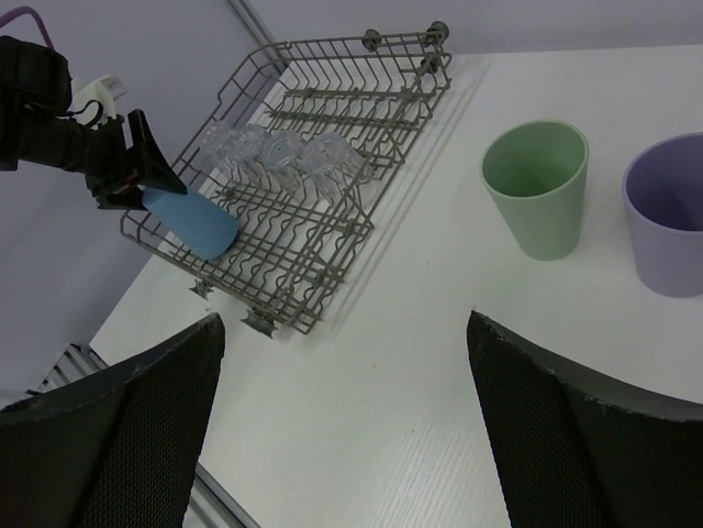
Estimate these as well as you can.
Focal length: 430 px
**Question:** Looking at the image, how far left or right of the fingertips is the lavender plastic cup at x=662, y=184? Measure in cm.
**Answer:** right 25.6 centimetres

**Question:** How far to go forward till I'm level with the green cup at x=533, y=167? Measure in cm.
**Answer:** 26.4 centimetres

**Question:** The green cup at x=533, y=167 on the left side of the tool? Write 1 for yes and 0 for no.
**Answer:** 0

**Question:** How far ahead of your fingertips is the lavender plastic cup at x=662, y=184, counting only the way the gripper faces? Measure in cm.
**Answer:** 18.9 centimetres

